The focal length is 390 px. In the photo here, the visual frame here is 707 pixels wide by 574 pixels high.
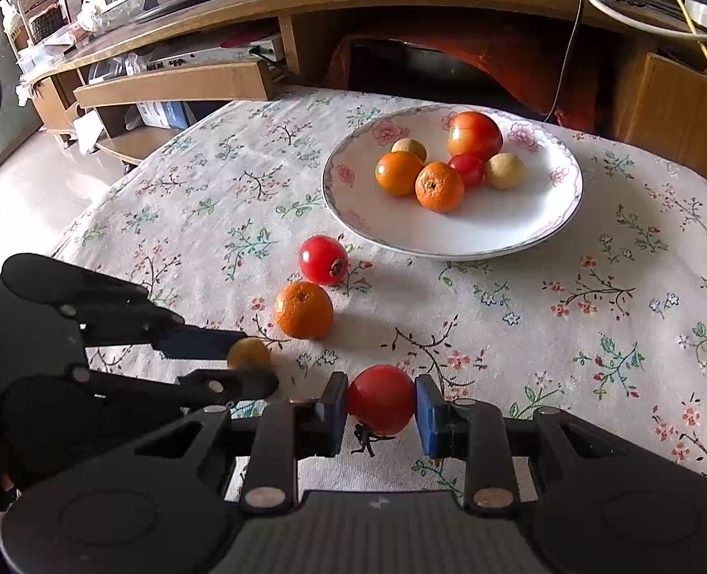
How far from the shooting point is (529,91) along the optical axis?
1.208 feet

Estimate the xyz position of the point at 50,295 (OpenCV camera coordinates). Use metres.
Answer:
(-0.137, 0.003, 0.136)

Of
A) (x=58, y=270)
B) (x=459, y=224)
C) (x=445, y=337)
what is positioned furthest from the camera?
(x=459, y=224)

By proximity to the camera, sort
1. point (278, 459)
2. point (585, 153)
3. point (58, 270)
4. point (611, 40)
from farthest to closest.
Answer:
1. point (611, 40)
2. point (585, 153)
3. point (58, 270)
4. point (278, 459)

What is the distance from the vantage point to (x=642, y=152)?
0.267m

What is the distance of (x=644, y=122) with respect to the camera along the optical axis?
255 millimetres

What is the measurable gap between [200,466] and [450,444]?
6.2cm

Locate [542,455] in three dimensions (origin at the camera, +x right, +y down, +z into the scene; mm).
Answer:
(41, 37, 73)

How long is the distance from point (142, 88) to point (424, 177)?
58.5cm

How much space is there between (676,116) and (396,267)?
0.293 meters

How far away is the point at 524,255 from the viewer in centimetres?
22.7

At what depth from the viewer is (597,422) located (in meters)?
0.153

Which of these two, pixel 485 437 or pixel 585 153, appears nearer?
pixel 485 437

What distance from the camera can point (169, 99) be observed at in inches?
20.67

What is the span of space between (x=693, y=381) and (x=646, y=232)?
11.8 cm

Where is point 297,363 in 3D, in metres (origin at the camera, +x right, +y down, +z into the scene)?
(-0.031, 0.042, 0.211)

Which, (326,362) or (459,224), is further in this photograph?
(459,224)

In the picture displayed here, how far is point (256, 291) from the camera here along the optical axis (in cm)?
24.9

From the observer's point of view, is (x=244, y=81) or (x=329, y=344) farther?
(x=244, y=81)

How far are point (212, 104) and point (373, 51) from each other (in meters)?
0.424

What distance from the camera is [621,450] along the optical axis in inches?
2.27

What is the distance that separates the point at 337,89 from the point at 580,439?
0.483 meters

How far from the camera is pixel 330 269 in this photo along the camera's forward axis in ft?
0.736
